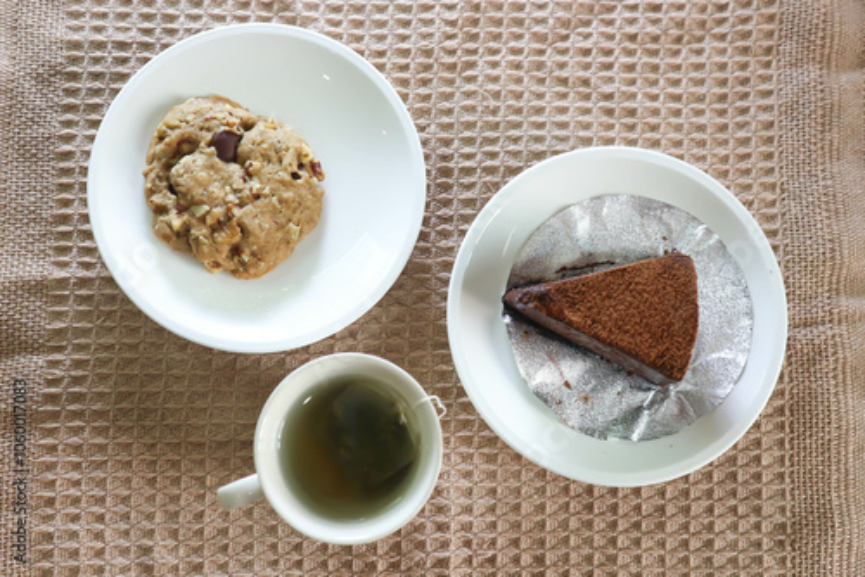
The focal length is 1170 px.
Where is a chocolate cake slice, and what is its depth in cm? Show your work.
Location: (623, 313)
Endpoints: (504, 298), (698, 323)
Apparent span = sqrt((698 - 504)**2 + (323 - 298)**2) = 196 px
Real span ~ 9.1 cm
Depth = focal length * real span / apparent span = 1170 * 9.1 / 196 = 54.3 cm
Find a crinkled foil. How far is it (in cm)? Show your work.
Location: (595, 375)
Endpoints: (609, 196), (651, 437)
Apparent span = sqrt((651 - 609)**2 + (437 - 196)**2) = 245 px
Real span ~ 11.7 cm
Depth = focal length * real span / apparent span = 1170 * 11.7 / 245 = 55.9 cm
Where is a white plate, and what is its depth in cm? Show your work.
Location: (497, 355)
Endpoints: (531, 168), (684, 472)
Apparent span = sqrt((684 - 531)**2 + (472 - 168)**2) = 340 px
Real span ~ 16.1 cm
Depth = focal length * real span / apparent span = 1170 * 16.1 / 340 = 55.4 cm
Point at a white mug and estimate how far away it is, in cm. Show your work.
Location: (275, 469)
Endpoints: (220, 503), (443, 408)
Apparent span = sqrt((443 - 220)**2 + (503 - 408)**2) = 242 px
Real span ~ 10.8 cm
Depth = focal length * real span / apparent span = 1170 * 10.8 / 242 = 52.2 cm
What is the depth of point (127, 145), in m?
0.543
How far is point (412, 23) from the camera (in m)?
0.576
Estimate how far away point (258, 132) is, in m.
0.539
